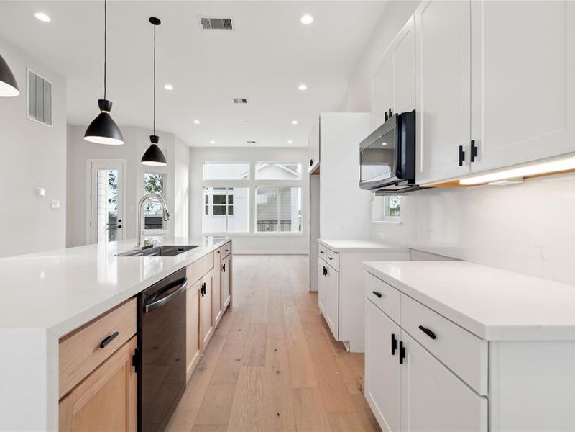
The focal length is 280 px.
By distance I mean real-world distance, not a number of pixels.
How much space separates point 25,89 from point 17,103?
0.27 metres

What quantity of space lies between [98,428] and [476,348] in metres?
1.17

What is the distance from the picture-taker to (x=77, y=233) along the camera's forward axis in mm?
6528

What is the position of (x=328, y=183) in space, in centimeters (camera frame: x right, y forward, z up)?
(44, 309, 35)

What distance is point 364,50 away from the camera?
3465 millimetres

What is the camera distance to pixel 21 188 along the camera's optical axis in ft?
10.9

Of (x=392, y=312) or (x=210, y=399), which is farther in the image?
(x=210, y=399)

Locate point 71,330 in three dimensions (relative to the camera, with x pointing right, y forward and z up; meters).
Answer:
(-0.58, 0.74, -0.31)

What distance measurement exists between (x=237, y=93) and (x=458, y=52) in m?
4.07

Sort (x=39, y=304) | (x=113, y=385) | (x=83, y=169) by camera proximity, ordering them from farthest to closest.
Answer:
(x=83, y=169) → (x=113, y=385) → (x=39, y=304)

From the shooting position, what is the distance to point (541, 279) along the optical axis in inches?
47.2

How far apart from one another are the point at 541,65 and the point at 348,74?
361 centimetres

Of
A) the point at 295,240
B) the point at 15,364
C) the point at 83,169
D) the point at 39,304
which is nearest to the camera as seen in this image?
the point at 15,364

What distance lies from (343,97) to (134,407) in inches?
197

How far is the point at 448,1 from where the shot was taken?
1.35 m

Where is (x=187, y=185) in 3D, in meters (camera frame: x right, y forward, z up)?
(-2.94, 8.21, 0.90)

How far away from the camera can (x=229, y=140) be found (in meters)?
7.64

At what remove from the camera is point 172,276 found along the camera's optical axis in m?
1.51

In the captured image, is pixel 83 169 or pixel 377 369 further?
pixel 83 169

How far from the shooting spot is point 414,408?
3.68 ft

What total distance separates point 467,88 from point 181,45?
334 centimetres

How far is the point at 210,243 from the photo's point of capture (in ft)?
9.17
